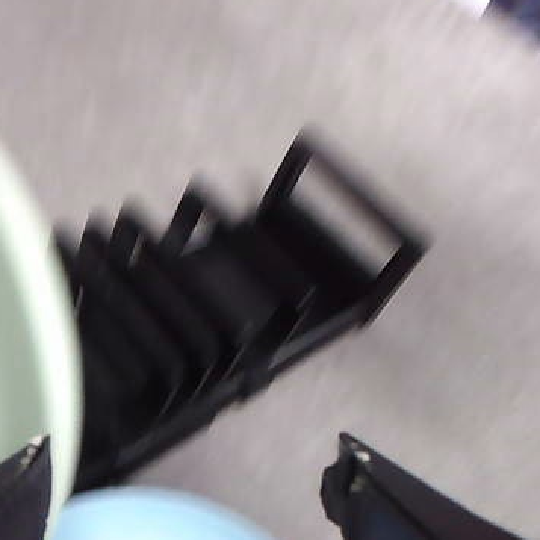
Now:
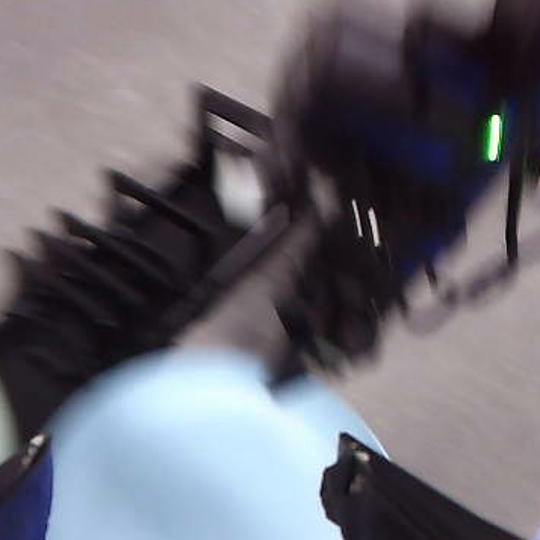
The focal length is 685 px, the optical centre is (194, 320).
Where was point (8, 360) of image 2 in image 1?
out of view
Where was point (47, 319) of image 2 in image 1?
hidden
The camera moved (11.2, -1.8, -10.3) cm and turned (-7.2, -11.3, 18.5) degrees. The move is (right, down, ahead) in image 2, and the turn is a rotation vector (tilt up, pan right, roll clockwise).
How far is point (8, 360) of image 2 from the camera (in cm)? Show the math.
Match in image 1: out of view, so can't triangulate
Estimated depth ≈ 49.5 cm
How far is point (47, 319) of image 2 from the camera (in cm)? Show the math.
Match in image 1: hidden, so can't triangulate
Estimated depth ≈ 49.4 cm
